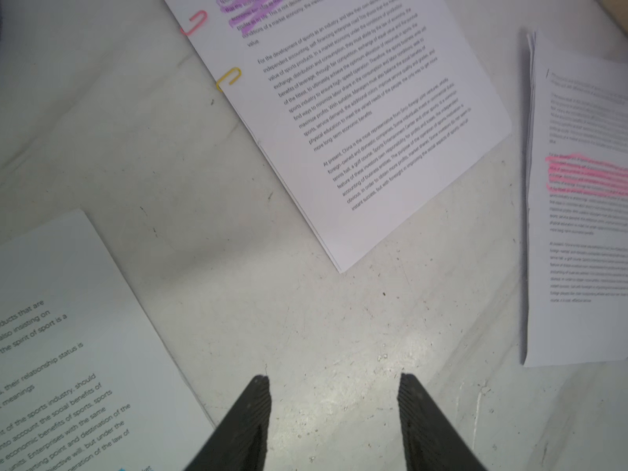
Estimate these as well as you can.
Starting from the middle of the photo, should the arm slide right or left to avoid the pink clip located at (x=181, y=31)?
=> right
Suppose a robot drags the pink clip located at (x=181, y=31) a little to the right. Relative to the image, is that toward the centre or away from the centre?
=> toward the centre
